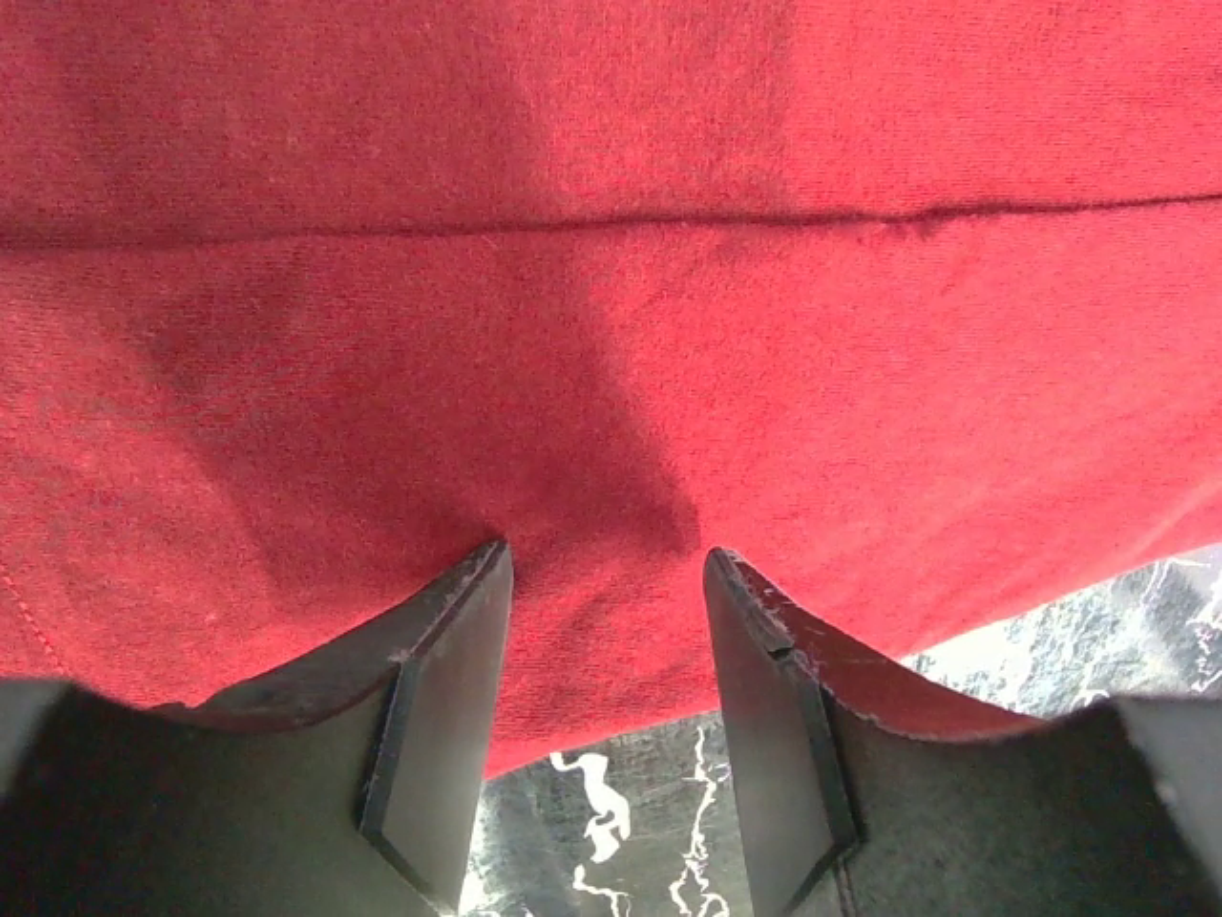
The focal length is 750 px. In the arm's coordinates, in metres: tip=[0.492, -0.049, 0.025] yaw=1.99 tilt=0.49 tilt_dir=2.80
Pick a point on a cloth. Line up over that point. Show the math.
Cloth: at (837, 291)
Going straight down, the gripper lands at: (592, 540)
Offset right in the image ≈ 0.051 m
Offset up in the image ≈ 0.048 m
Image right, in the arm's axes = (cos(yaw), sin(yaw)) = (cos(1.99), sin(1.99)) = (-0.407, 0.913)
Image up, in the arm's axes = (-sin(yaw), cos(yaw)) = (-0.913, -0.407)
Move = offset right × image right + offset up × image up = 0.051 × (-0.407, 0.913) + 0.048 × (-0.913, -0.407) = (-0.065, 0.027) m
Target = tip + move = (0.492, -0.049) + (-0.065, 0.027) = (0.427, -0.022) m
Length of the move = √((-0.065)² + 0.027²) = 0.070 m
Lined up already (within 0.02 m)? 0.070 ≥ 0.02, so no
